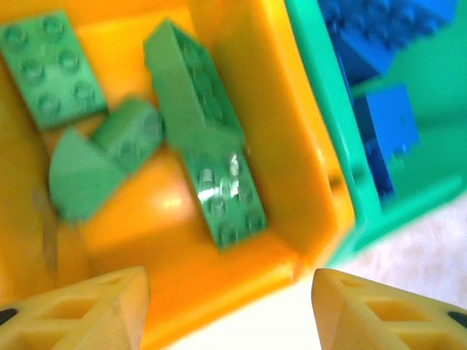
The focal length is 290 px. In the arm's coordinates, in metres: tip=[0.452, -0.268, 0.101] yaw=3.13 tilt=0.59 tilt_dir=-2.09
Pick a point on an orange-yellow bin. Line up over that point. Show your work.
Orange-yellow bin: at (151, 226)
Where the gripper would land: (191, 244)
Offset right in the image: about -0.022 m
Offset up in the image: about 0.010 m
Image right, in the arm's axes = (cos(yaw), sin(yaw)) = (cos(3.13), sin(3.13)) = (-1.000, 0.012)
Image up, in the arm's axes = (-sin(yaw), cos(yaw)) = (-0.012, -1.000)
Move = offset right * image right + offset up * image up = -0.022 * (-1.000, 0.012) + 0.010 * (-0.012, -1.000) = (0.022, -0.010) m
New position = tip + move = (0.452, -0.268) + (0.022, -0.010) = (0.474, -0.278) m
Distance to move = sqrt(0.022^2 + (-0.010)^2) = 0.024 m
Lined up before the move (within 0.02 m)? 0.024 >= 0.02, so no
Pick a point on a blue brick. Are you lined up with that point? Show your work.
Blue brick: at (384, 117)
Where the gripper would land: (191, 244)
Offset right in the image: about 0.108 m
Offset up in the image: about 0.075 m
Image right, in the arm's axes = (cos(yaw), sin(yaw)) = (cos(3.13), sin(3.13)) = (-1.000, 0.012)
Image up, in the arm's axes = (-sin(yaw), cos(yaw)) = (-0.012, -1.000)
Move = offset right * image right + offset up * image up = 0.108 * (-1.000, 0.012) + 0.075 * (-0.012, -1.000) = (-0.109, -0.074) m
New position = tip + move = (0.452, -0.268) + (-0.109, -0.074) = (0.343, -0.342) m
Distance to move = sqrt((-0.109)^2 + (-0.074)^2) = 0.132 m
Lined up (within 0.02 m)? 0.132 >= 0.02, so no
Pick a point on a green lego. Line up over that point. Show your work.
Green lego: at (49, 67)
Where the gripper would land: (191, 244)
Offset right in the image: about -0.070 m
Offset up in the image: about 0.085 m
Image right, in the arm's axes = (cos(yaw), sin(yaw)) = (cos(3.13), sin(3.13)) = (-1.000, 0.012)
Image up, in the arm's axes = (-sin(yaw), cos(yaw)) = (-0.012, -1.000)
Move = offset right * image right + offset up * image up = -0.070 * (-1.000, 0.012) + 0.085 * (-0.012, -1.000) = (0.069, -0.086) m
New position = tip + move = (0.452, -0.268) + (0.069, -0.086) = (0.521, -0.354) m
Distance to move = sqrt(0.069^2 + (-0.086)^2) = 0.110 m
Lined up before the move (within 0.02 m)? 0.110 >= 0.02, so no
